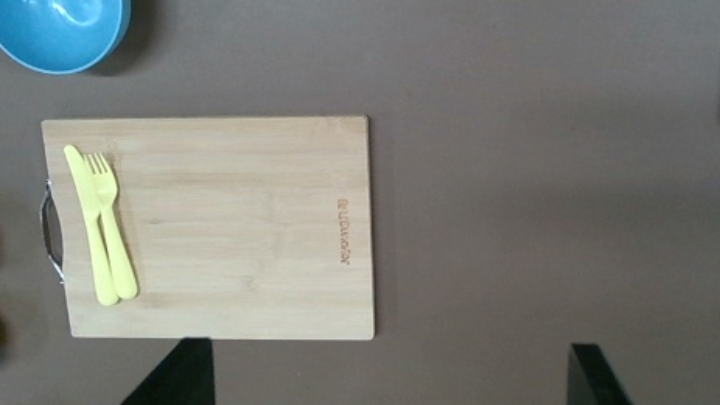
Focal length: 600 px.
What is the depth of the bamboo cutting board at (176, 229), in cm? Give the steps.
Physical size: about 32.8 cm
Edge pixels: (60, 231), (370, 228)
Size in pixels = sqrt((370 - 60)^2 + (231 - 228)^2) = 310 px
Depth = focal length * physical size / size in pixels = 600 * 32.8 / 310 = 63.5 cm
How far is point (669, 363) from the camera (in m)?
0.65
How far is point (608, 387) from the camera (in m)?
0.13
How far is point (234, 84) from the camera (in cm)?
60.4
